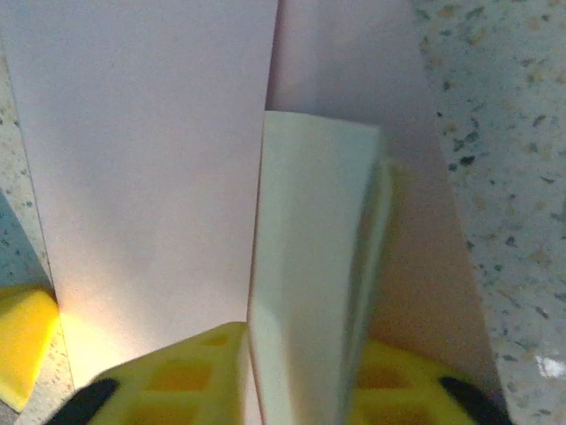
Tool tip moves 2 centimetres along its heading. Still short of the envelope at pixel (148, 155) afterwards?
A) Yes B) No
Answer: A
am I lined up on the envelope at pixel (148, 155) to within 4 centimetres
A) Yes B) No
Answer: B
Should the gripper go up or down in the onboard camera view so it's aimed squarely at the letter at pixel (312, 239)?
A) up B) down
Answer: A
From the jaws, how far left or right is the letter at pixel (312, 239) (centimetres)?
Answer: Right: 0.7 centimetres.
